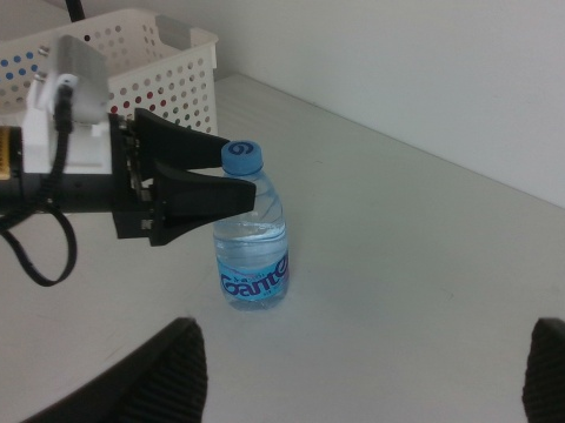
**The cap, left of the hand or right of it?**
left

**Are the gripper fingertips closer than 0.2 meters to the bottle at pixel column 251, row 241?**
no

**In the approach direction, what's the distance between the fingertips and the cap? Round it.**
0.30 meters

